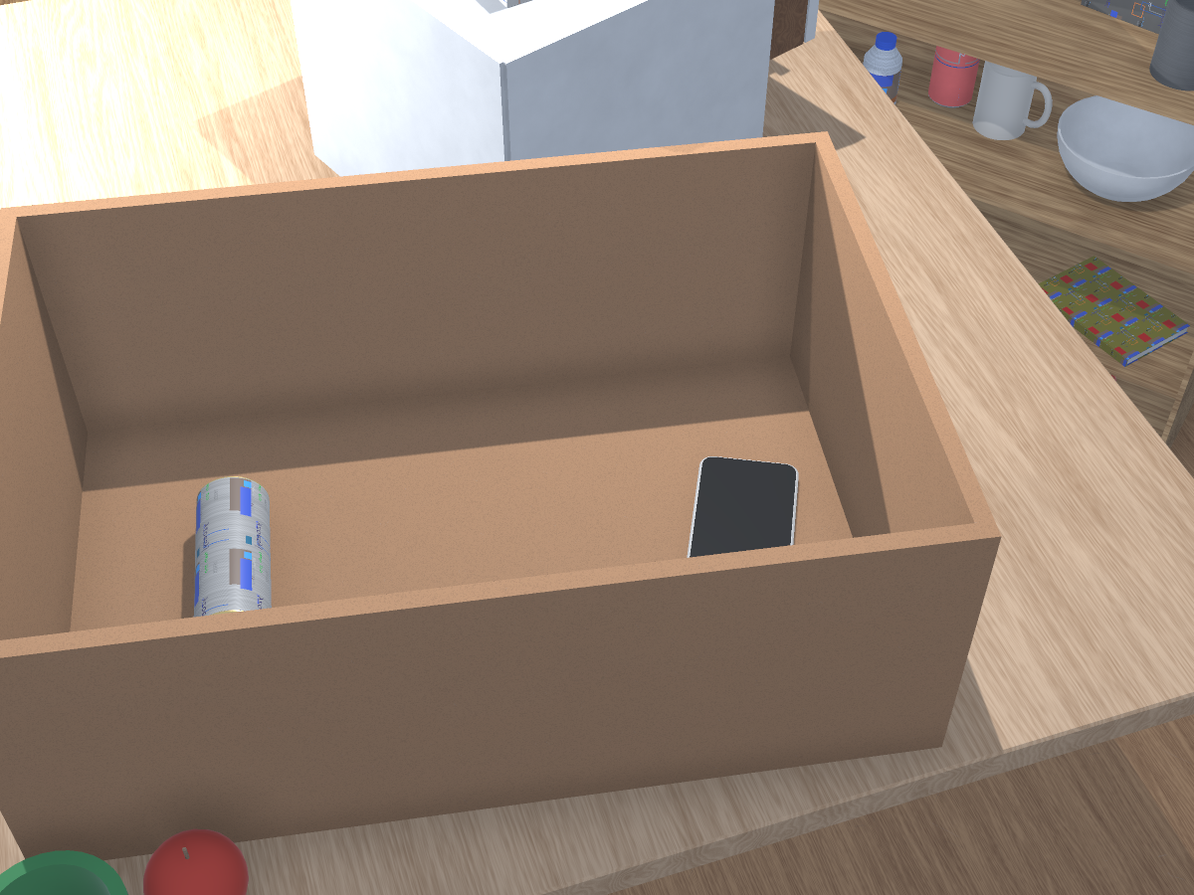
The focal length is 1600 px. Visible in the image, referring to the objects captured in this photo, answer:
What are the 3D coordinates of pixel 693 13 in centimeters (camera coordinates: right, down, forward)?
(7.7, -35.0, 129.0)

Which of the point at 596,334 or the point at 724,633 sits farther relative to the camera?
the point at 596,334

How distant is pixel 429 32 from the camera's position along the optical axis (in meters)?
1.249

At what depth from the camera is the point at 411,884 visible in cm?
101.3

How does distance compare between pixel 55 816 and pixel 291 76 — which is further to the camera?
pixel 291 76

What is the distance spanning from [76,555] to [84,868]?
29.4cm

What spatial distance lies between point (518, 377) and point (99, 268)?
1.116 feet

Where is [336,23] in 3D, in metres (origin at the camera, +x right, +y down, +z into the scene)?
(-0.222, -0.363, 1.369)

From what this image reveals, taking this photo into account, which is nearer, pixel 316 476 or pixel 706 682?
pixel 706 682

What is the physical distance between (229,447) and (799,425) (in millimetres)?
455

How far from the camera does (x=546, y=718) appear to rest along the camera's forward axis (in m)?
0.985

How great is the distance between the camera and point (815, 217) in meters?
1.210

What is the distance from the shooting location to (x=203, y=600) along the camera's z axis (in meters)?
1.105

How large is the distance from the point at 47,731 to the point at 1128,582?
0.756 meters

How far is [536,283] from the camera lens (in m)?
1.243

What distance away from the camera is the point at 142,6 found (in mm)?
1724

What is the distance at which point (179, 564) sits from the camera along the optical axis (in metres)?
1.188
